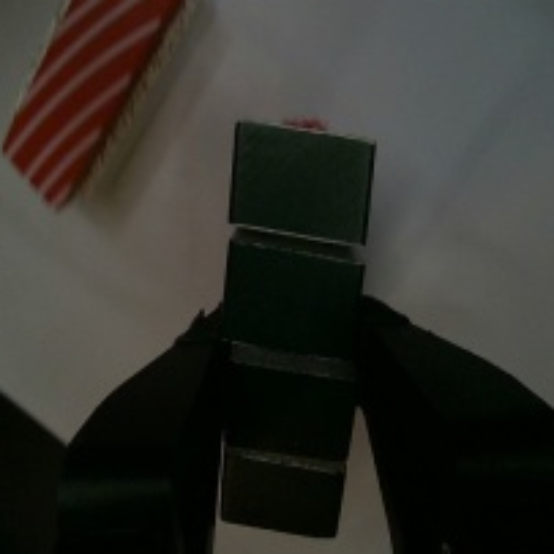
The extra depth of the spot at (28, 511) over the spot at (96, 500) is 174 millimetres.
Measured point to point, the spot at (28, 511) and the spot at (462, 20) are 286 millimetres apart.
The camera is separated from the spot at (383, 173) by 170 millimetres.
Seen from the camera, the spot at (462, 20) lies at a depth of 153 millimetres.
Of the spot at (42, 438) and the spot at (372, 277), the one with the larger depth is the spot at (42, 438).
